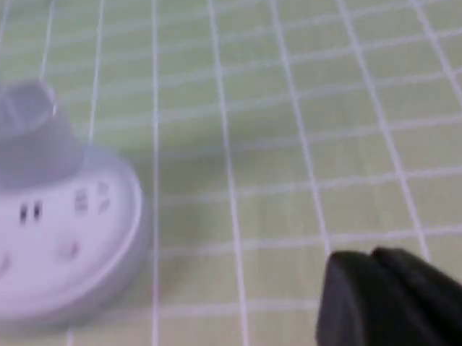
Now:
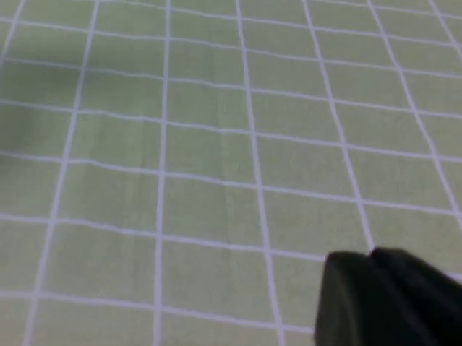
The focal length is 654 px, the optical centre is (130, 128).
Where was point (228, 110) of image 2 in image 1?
[370, 155]
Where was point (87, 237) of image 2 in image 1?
[278, 318]
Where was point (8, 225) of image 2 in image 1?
[210, 321]
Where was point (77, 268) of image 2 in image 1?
out of view
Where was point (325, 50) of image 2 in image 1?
[449, 58]
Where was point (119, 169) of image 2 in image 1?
[286, 244]
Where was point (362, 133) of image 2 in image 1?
out of view
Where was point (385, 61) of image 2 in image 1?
out of view
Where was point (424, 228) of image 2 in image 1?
out of view
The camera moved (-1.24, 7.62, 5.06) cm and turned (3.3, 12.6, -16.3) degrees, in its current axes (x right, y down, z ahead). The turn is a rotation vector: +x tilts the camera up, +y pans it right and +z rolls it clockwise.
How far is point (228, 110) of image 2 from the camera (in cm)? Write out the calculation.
Match in image 1: (370, 155)
Lens distortion: small
Corrected for the turn = (370, 155) rotated by (-3.3, -12.6, 16.3) degrees = (198, 234)
Parallax in y = 234 - 110 = 124 px
Pixels from centre = 234 - 128 = 106 px
Depth = (focal length · move down - pixels from centre · move ahead) / parallax = (654 · 7.62 - 106 · 5.06) / 124 = (4983.48 - 536.36) / 124 = 4447.12 / 124 = 35.9 cm
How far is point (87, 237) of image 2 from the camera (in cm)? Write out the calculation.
Match in image 1: (278, 318)
Lens distortion: small
Corrected for the turn = (278, 318) rotated by (-3.3, -12.6, 16.3) degrees = (71, 370)
Parallax in y = 370 - 237 = 133 px
Pixels from centre = 370 - 128 = 242 px
Depth = (focal length · move down - pixels from centre · move ahead) / parallax = (654 · 7.62 - 242 · 5.06) / 133 = (4983.48 - 1224.52) / 133 = 3758.96 / 133 = 28.3 cm
